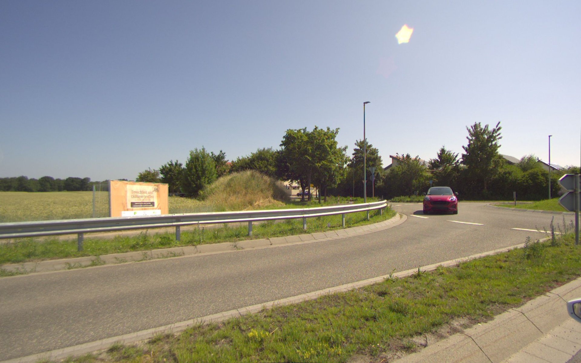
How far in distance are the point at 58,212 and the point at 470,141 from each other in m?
46.5

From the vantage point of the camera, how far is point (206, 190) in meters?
35.5

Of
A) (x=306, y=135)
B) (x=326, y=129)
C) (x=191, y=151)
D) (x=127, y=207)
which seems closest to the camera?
(x=127, y=207)

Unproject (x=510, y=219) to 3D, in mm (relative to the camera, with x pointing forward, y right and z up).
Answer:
(12507, 9130, -1433)

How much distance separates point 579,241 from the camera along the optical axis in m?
6.68

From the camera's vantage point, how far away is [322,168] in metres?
30.9

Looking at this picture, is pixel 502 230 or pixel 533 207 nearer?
pixel 502 230

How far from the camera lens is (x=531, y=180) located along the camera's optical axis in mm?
42306

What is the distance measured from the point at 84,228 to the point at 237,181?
65.3ft

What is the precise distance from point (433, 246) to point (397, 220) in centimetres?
549

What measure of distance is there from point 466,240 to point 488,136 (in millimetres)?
42377

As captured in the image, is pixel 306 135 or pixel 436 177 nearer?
pixel 306 135

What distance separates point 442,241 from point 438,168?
43.2 meters

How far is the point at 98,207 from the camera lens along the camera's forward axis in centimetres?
1589

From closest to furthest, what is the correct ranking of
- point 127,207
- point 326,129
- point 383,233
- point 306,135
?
1. point 383,233
2. point 127,207
3. point 306,135
4. point 326,129

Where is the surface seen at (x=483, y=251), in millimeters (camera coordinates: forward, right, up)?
(6655, 4252, -1460)

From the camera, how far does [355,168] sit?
202 ft

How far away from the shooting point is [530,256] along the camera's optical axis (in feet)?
17.4

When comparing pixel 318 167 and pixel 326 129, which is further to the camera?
pixel 326 129

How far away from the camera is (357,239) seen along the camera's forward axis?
846 cm

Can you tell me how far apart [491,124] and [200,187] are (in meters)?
42.3

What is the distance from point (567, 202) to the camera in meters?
6.95

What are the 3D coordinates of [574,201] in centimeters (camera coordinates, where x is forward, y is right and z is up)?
(703, 666, -42)
